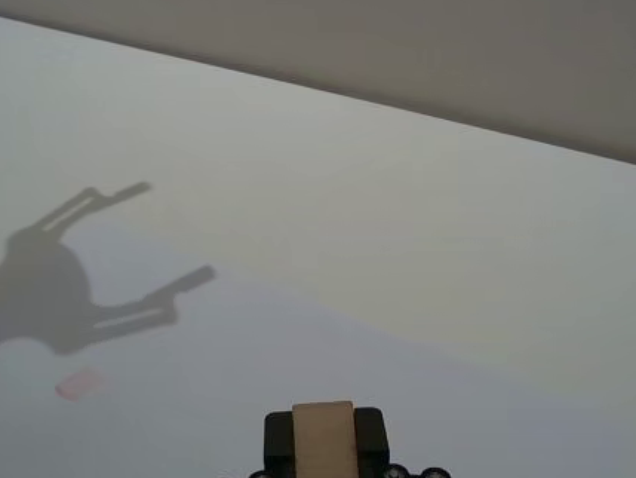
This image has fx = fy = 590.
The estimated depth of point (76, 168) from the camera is 14.6 inches.
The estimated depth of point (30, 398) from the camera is 9.8 inches.
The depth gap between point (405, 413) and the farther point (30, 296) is 2.0 inches.
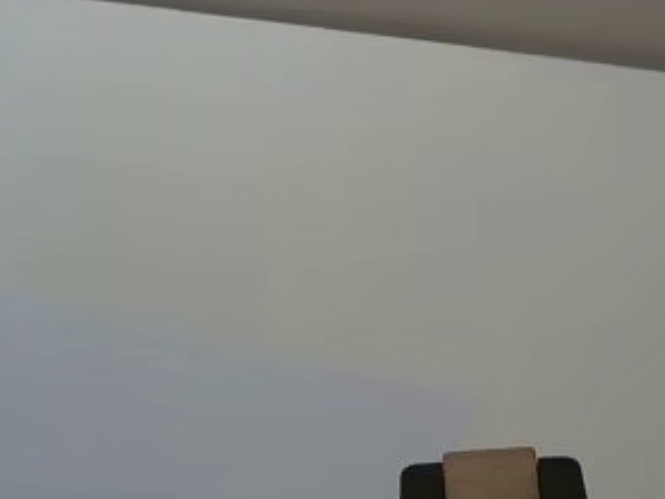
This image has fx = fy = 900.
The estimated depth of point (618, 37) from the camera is 14.5 inches.
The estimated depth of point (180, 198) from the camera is 13.8 inches.
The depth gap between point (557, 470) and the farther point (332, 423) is 4.6 inches.
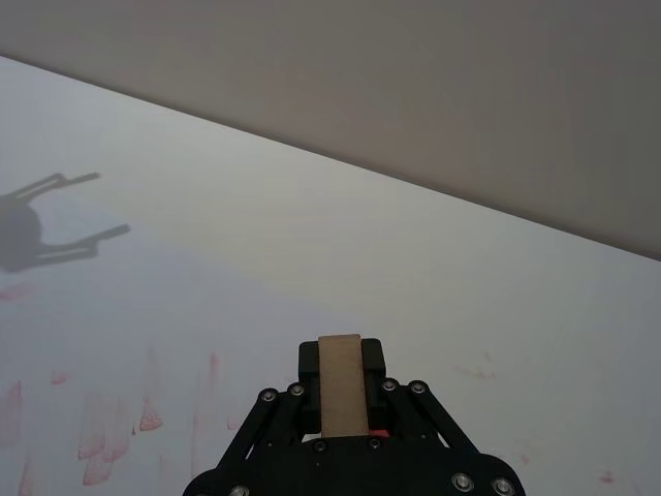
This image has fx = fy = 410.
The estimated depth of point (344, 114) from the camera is 15.4 inches.
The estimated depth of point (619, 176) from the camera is 12.7 inches.
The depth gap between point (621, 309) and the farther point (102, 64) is 6.8 inches.
